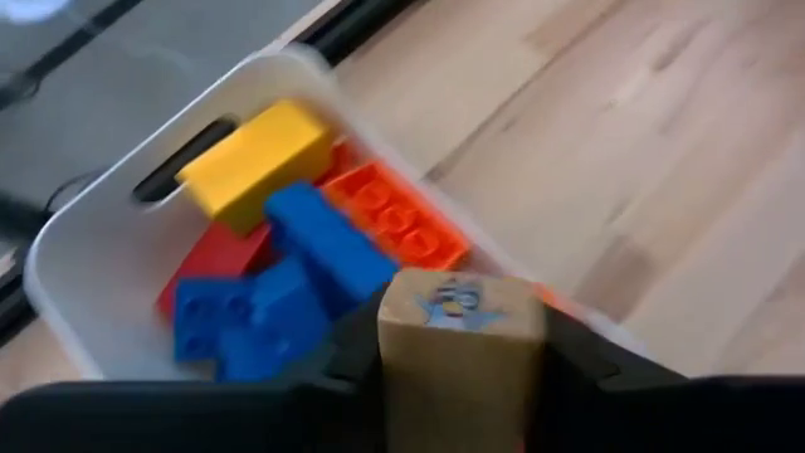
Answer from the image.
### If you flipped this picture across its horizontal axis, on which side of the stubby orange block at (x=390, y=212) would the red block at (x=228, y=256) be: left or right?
left

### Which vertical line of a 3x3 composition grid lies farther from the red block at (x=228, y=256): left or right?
right

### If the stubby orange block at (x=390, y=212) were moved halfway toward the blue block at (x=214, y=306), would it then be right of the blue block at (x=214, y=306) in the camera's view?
yes

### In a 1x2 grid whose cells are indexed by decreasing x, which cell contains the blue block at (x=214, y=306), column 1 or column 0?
column 1

